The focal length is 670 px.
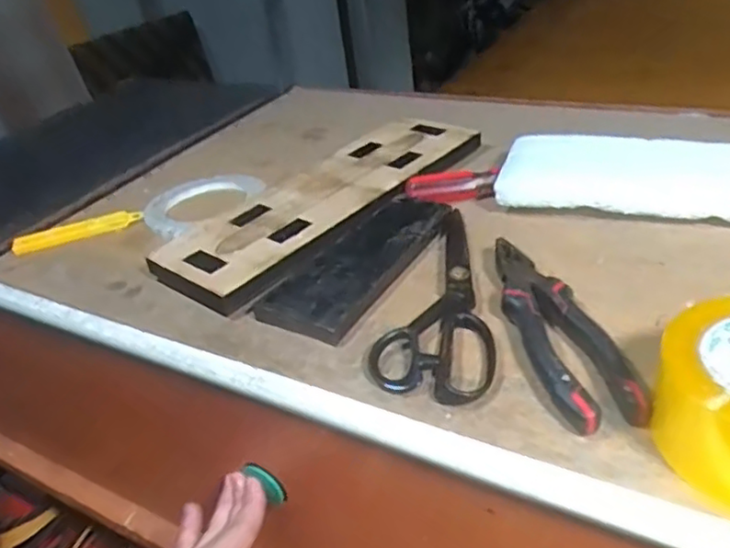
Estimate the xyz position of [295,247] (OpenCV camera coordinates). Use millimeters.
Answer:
(-60, -22, 574)

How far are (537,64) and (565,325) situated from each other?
1762 millimetres

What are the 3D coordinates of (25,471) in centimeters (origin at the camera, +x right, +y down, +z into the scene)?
(-40.1, 23.3, 78.8)

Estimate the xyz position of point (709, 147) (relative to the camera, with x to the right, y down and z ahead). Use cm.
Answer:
(31.9, -11.7, 61.9)

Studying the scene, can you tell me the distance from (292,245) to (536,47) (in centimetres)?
182.6

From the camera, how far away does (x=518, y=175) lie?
608mm

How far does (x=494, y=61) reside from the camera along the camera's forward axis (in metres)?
2.056

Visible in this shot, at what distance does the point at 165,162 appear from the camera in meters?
0.842

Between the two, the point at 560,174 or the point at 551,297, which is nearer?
the point at 551,297

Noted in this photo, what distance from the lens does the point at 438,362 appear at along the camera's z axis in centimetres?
44.2

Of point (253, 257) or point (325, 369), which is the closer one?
point (325, 369)

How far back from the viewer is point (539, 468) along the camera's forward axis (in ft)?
1.219

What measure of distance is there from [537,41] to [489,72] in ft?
0.956

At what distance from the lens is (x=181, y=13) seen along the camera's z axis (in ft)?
7.987

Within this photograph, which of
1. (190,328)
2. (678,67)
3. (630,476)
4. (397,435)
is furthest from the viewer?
(678,67)

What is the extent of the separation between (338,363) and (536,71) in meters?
1.764

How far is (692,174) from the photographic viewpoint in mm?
582

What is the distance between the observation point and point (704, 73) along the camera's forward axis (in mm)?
1986

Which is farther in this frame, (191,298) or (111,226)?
(111,226)

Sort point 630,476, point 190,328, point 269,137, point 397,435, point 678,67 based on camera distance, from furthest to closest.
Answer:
point 678,67
point 269,137
point 190,328
point 397,435
point 630,476

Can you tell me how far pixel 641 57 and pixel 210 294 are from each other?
6.428ft

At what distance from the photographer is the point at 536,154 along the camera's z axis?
638 mm

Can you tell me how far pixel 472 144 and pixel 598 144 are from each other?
0.142 m
